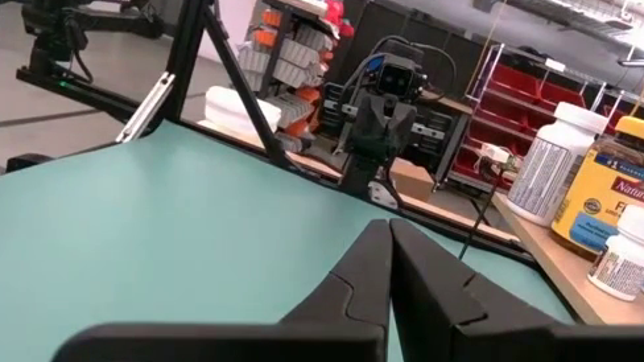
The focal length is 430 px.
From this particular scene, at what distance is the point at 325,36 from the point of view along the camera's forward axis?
2.990 m

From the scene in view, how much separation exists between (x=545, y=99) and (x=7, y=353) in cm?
414.9

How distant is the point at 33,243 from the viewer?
1.257 ft

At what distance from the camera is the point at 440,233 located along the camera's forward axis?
0.759 metres

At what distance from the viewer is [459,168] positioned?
3.841 m

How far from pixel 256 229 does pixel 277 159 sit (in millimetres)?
245

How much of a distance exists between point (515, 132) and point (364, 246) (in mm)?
4021

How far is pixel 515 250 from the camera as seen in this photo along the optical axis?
77.4 centimetres

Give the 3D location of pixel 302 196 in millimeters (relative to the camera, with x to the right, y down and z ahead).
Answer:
(-30, 24, 700)

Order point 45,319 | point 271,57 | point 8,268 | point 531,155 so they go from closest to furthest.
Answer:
point 45,319
point 8,268
point 531,155
point 271,57

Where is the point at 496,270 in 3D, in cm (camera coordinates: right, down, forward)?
(28.5, 14.4, 68.2)

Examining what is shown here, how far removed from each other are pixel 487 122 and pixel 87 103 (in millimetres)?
3532

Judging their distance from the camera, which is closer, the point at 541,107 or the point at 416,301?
the point at 416,301

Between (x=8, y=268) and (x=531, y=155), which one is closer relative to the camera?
(x=8, y=268)

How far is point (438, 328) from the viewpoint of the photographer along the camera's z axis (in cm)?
6.4

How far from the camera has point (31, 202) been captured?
43.6 centimetres

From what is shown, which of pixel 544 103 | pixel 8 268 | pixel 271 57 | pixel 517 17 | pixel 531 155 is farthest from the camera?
pixel 517 17

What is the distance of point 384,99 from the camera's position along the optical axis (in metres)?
0.566

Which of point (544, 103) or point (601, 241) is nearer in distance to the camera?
point (601, 241)

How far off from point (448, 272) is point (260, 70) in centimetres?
277.0

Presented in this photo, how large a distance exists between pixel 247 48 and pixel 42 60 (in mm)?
2031

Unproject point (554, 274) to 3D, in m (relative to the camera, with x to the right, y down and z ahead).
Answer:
(0.194, 0.077, 0.346)

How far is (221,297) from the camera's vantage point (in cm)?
40.1
